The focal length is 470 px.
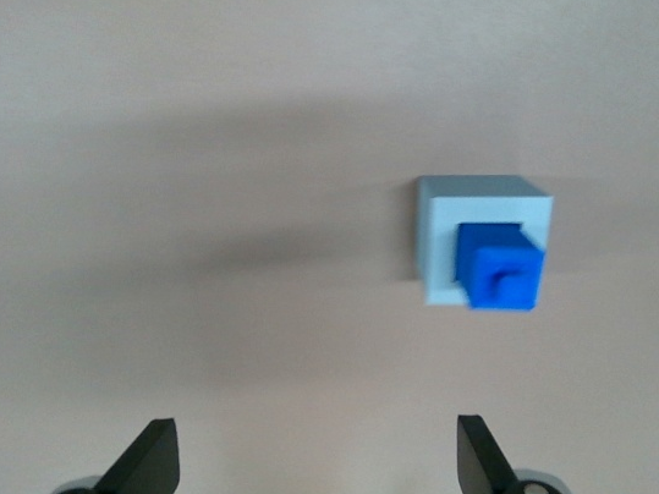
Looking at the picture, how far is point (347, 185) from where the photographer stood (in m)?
0.440

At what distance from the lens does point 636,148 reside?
41.1 centimetres

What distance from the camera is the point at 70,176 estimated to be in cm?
45.3

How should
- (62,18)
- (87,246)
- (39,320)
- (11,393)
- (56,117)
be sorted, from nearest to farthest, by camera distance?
(62,18)
(56,117)
(87,246)
(39,320)
(11,393)

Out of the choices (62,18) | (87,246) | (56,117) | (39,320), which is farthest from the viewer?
(39,320)

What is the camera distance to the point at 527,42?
1.271ft

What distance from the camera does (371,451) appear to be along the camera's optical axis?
547mm

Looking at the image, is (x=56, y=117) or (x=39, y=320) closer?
(x=56, y=117)

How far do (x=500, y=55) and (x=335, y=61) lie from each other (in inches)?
5.52

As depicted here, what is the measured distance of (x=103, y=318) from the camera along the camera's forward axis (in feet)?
1.658

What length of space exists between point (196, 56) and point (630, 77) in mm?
373

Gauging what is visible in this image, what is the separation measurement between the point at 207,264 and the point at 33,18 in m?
0.255

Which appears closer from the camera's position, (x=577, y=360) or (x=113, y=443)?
(x=577, y=360)

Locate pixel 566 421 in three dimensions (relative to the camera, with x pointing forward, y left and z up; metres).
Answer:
(0.518, -0.270, -0.198)

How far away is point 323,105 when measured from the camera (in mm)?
416

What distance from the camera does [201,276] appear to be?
0.481m

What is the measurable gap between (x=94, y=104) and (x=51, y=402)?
346mm

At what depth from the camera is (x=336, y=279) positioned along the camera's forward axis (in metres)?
0.474

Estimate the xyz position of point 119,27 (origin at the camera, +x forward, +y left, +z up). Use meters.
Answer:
(0.404, 0.177, 0.185)

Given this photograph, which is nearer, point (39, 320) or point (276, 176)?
point (276, 176)

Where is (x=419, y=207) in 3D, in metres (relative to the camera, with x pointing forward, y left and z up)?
(0.434, -0.084, 0.037)

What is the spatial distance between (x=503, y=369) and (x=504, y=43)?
327mm

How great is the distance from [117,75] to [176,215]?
0.132m
